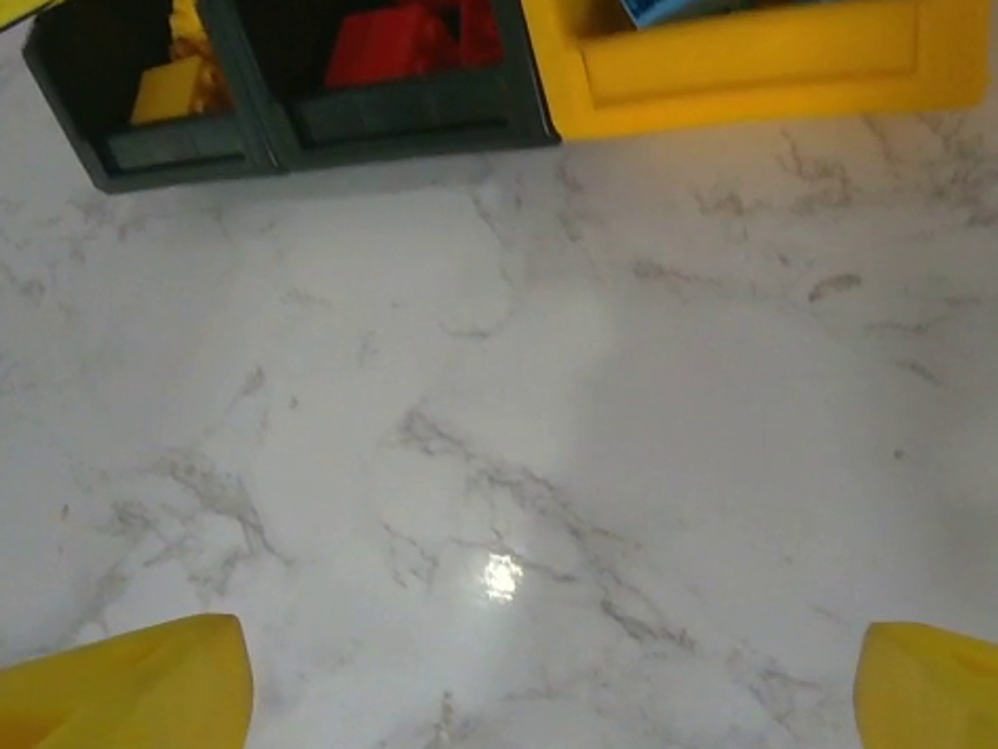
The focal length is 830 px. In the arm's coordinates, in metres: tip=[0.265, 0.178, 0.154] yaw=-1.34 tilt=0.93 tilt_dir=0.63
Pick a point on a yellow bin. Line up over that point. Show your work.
Yellow bin: at (760, 62)
Spot straight below the gripper: (815, 681)
Gap right in the image ≈ 0.014 m (measured in the arm's xy plane; from this camera angle, the point appears left of the landing spot)
Gap up in the image ≈ 0.154 m
Image right, in the arm's axes = (cos(yaw), sin(yaw)) = (cos(-1.34), sin(-1.34)) = (0.229, -0.973)
Image up, in the arm's axes = (-sin(yaw), cos(yaw)) = (0.973, 0.229)
Move = gap right · image right + gap up · image up = 0.014 · (0.229, -0.973) + 0.154 · (0.973, 0.229) = (0.153, 0.022) m
Target = tip + move = (0.265, 0.178) + (0.153, 0.022) = (0.418, 0.200) m
Distance to move = √(0.153² + 0.022²) = 0.155 m
Lined up before moving (within 0.02 m)? 0.155 ≥ 0.02, so no
